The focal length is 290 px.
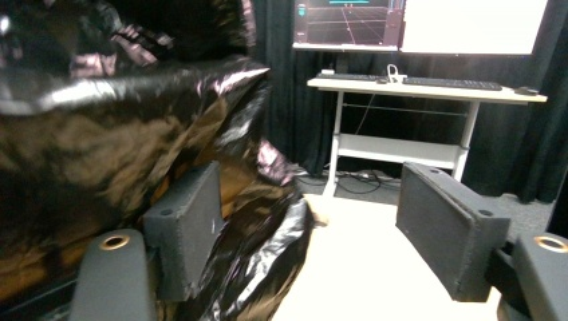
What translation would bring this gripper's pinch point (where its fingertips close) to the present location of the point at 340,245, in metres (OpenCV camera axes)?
(0.073, 0.114, 0.300)

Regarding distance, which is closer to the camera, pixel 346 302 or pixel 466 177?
pixel 346 302

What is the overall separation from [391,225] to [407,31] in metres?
1.446

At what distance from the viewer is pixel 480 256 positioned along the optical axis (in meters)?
0.067

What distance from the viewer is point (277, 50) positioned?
6.518ft

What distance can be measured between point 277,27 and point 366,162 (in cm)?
111.8

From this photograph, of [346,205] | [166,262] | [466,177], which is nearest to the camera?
[166,262]

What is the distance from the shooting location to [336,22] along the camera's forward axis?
1.617 metres

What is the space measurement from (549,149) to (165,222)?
7.447 feet

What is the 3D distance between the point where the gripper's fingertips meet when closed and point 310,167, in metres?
1.992

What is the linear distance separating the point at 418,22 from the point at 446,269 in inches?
69.73

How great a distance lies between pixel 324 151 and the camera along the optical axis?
2.028 m

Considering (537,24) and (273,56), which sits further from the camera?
(273,56)

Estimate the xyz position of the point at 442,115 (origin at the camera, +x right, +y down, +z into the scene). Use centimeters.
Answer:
(96.2, -27.0, 175.1)

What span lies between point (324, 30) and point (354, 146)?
72.0 centimetres

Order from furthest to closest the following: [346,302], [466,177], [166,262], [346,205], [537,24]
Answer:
[466,177] → [537,24] → [346,205] → [346,302] → [166,262]

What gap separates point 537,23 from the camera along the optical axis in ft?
4.378

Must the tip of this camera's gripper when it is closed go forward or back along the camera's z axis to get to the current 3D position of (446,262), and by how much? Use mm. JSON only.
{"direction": "back", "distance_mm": 37}

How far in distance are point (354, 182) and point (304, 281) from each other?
1726 millimetres

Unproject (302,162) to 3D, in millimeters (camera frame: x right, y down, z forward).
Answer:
(139, 16, 2181)

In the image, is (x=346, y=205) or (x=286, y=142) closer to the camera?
(x=346, y=205)

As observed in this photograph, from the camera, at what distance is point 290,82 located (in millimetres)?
2037

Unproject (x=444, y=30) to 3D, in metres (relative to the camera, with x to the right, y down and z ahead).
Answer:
(0.832, -0.676, 1.497)

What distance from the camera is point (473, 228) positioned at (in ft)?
0.217

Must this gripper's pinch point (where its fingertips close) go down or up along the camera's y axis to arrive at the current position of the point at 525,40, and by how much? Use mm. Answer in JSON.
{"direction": "up", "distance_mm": 576}

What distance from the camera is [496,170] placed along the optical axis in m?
1.810

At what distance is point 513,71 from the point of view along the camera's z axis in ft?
5.247
